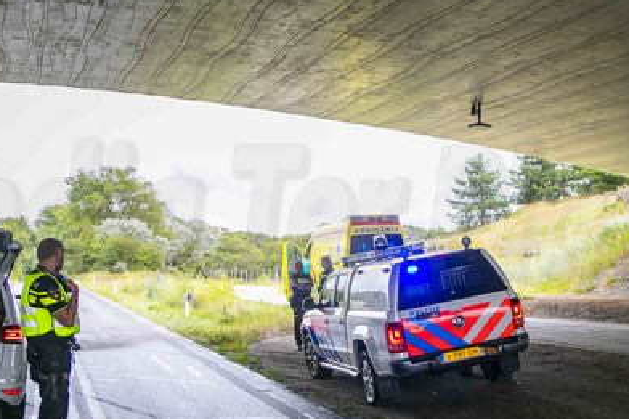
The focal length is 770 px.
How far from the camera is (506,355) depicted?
10.1 metres

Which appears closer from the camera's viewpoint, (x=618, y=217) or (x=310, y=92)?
(x=310, y=92)

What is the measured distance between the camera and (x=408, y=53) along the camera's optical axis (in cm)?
1435

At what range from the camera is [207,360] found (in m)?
15.7

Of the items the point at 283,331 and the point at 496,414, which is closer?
the point at 496,414

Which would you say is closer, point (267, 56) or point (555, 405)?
point (555, 405)

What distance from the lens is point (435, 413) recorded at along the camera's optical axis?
9514 millimetres

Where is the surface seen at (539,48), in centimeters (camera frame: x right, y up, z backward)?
(407, 289, -1376)

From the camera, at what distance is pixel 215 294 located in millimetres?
33562

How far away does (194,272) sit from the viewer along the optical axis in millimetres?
75257

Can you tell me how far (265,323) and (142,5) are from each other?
1301cm

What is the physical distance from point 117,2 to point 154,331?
43.5 feet

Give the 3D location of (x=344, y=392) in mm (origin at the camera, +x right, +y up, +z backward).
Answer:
(448, -2737, -11476)

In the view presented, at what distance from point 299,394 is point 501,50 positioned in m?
7.21

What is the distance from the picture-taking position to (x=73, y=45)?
14.2 meters

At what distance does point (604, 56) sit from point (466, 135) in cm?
844

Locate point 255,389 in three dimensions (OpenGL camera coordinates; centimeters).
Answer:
(-88, -273, -1170)

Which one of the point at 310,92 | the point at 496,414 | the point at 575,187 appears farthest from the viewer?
the point at 575,187

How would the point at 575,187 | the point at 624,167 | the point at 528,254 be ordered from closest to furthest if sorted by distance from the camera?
the point at 624,167
the point at 528,254
the point at 575,187

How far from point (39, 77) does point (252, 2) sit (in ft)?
22.7

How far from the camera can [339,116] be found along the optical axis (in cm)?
2006

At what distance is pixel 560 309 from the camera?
941 inches

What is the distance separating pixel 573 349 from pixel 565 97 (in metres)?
5.90
